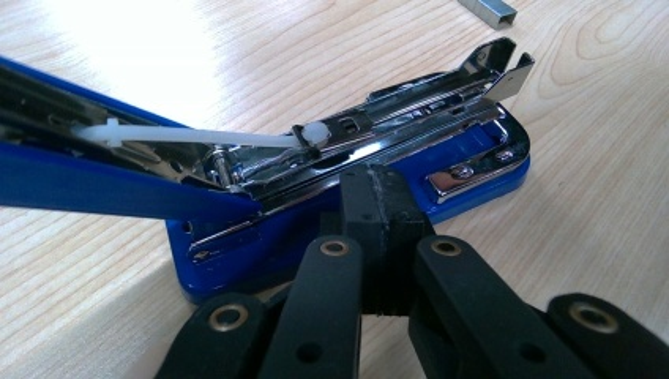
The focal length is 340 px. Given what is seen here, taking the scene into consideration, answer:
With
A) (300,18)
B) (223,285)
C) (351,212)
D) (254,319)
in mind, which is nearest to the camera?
(254,319)

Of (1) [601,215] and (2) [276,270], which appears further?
(1) [601,215]

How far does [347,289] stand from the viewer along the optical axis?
0.059 meters

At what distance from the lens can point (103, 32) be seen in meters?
0.192

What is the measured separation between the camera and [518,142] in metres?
0.123

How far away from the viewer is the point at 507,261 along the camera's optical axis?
0.382 ft

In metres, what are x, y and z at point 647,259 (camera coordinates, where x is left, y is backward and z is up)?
(-0.107, -0.117, -0.024)

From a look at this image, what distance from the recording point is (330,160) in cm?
10.3

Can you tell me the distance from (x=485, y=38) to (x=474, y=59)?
0.283ft

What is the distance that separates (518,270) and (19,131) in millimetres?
135

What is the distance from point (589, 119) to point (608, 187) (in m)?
0.038

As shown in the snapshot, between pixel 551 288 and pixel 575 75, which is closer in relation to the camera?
pixel 551 288

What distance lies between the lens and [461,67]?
122mm

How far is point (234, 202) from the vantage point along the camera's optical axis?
0.311 feet

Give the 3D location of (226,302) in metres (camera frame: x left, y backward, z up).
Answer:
(0.019, -0.061, -0.020)

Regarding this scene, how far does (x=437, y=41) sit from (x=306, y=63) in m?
0.073

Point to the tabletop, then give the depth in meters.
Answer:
(600,206), 0.129 meters

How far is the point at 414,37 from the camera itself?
0.621ft
